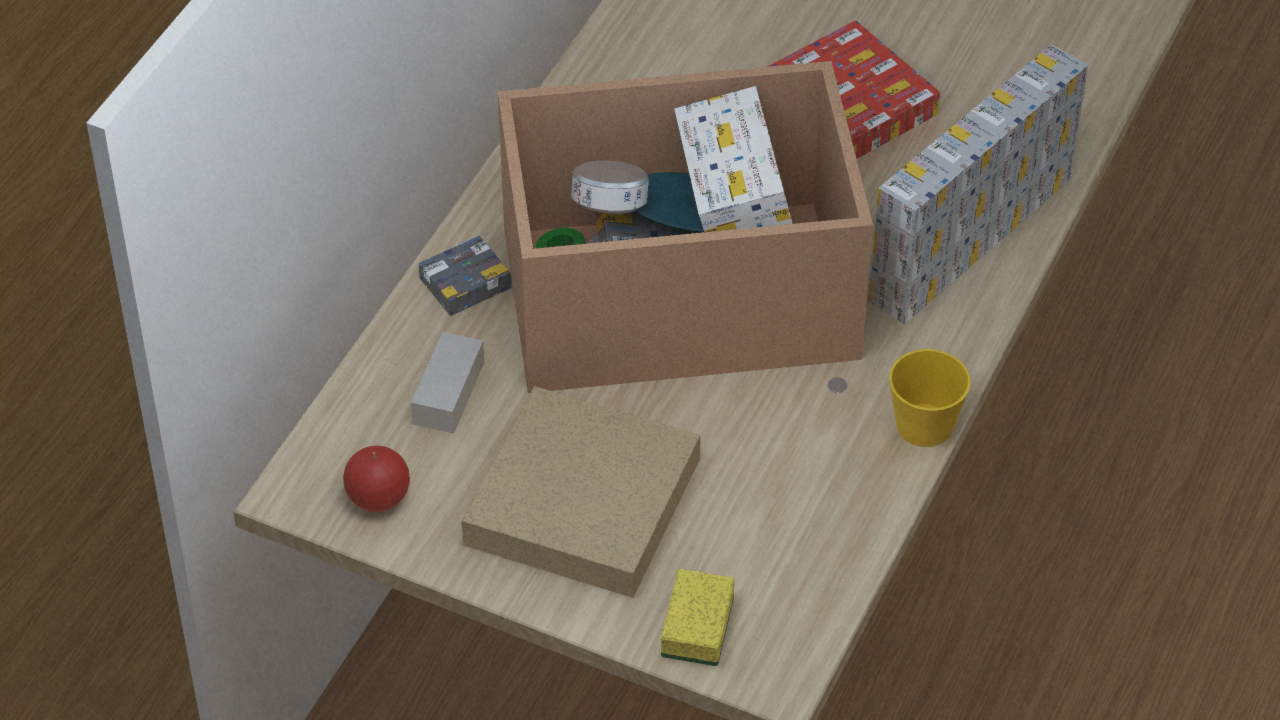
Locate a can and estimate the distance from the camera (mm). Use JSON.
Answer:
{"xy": [609, 186], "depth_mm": 3317}

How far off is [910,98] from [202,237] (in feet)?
3.103

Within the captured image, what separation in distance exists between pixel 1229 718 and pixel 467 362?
1.185 metres

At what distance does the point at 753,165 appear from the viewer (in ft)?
10.824

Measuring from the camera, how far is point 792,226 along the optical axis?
324.7 centimetres

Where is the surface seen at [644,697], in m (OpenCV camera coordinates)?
(0.006, 0.438, 3.915)

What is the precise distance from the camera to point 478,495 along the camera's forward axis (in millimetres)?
3227

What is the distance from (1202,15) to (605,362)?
70.31 inches

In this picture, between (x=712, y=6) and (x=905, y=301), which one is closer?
(x=905, y=301)

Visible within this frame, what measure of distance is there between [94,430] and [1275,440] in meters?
1.648

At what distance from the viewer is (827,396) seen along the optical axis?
3.378 metres

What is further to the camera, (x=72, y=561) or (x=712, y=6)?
(x=72, y=561)

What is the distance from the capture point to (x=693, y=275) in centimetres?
327.1

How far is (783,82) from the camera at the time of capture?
341.6 centimetres

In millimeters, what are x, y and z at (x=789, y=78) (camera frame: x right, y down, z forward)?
(169, -319, 3413)

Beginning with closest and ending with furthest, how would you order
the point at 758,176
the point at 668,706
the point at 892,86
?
1. the point at 758,176
2. the point at 892,86
3. the point at 668,706

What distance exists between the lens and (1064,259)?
4430 mm

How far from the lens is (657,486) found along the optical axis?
3.236 metres
